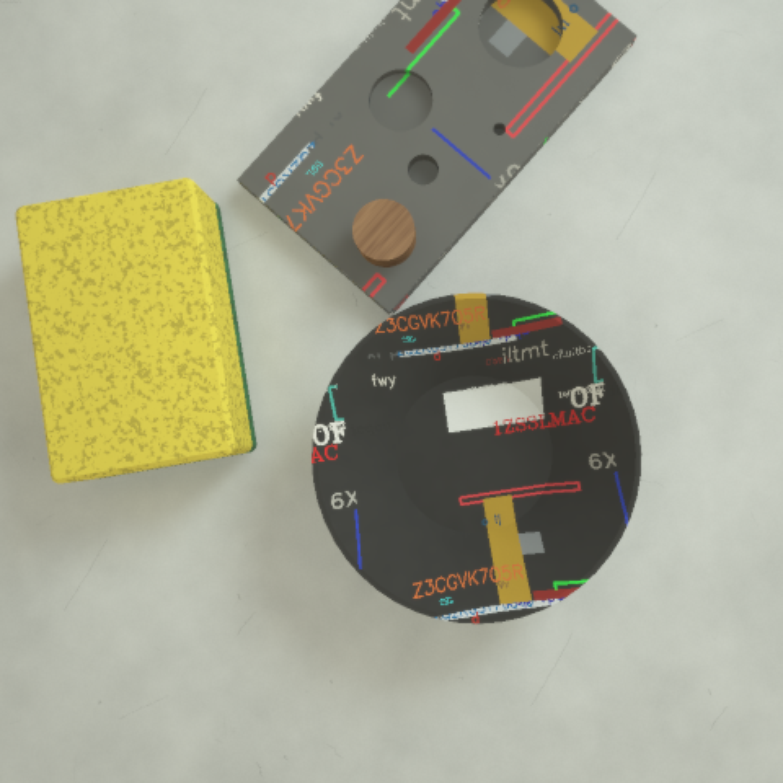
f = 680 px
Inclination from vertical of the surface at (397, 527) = 48 deg
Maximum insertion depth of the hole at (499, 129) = 0.6 centimeters
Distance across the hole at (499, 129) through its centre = 0.6 centimeters
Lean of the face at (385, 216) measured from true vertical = 90 deg
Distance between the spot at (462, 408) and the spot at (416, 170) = 11.0 centimeters
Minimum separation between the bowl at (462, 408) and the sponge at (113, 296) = 3.2 centimeters
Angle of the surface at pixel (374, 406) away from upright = 48 deg
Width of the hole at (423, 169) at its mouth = 1.4 centimeters
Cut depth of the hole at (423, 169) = 0.6 centimeters
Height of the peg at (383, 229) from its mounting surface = 1.2 centimeters
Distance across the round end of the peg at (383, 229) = 2.6 centimeters
